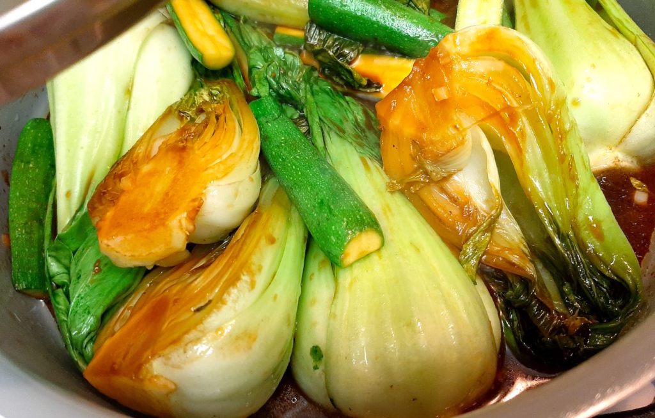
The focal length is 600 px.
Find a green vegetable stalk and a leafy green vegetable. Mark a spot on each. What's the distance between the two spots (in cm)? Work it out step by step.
Green vegetable stalk: pixel (108, 107), depth ≈ 25.0 cm
Leafy green vegetable: pixel (534, 190), depth ≈ 21.4 cm
Offset in the image plane ≈ 16.9 cm
Depth offset = 25.0 − 21.4 = 3.6 cm
Total distance = √(offset in the image plane² + depth offset²) = √(16.9² + 3.6²) = 17.3 cm
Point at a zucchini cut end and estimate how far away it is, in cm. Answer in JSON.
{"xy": [361, 246], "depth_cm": 20.8}
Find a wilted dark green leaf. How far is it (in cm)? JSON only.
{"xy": [336, 57], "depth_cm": 27.9}
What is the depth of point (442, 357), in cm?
20.0
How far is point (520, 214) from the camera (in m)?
0.23
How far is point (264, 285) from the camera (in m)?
0.21
